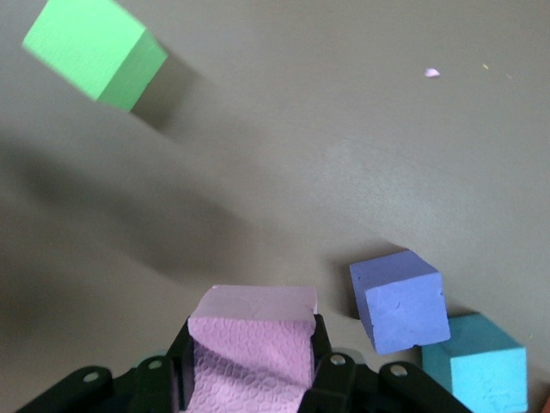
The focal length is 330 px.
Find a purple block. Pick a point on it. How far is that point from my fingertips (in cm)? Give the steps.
Where the fingertips would meet: at (255, 329), depth ≈ 16.4 cm
Purple block: at (398, 287), depth ≈ 26.2 cm
Forward = object depth - fingertip depth = 26.2 - 16.4 = 9.8 cm
Right of the fingertips ≈ 10.7 cm
Down from the fingertips ≈ 0.3 cm
Total distance = sqrt(forward^2 + right^2 + down^2) = sqrt(9.8^2 + 10.7^2 + 0.3^2) = 14.5 cm
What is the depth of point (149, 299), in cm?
31.4
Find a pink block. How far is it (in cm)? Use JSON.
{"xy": [251, 331], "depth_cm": 13.4}
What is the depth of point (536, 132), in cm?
29.4
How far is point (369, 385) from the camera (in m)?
0.107
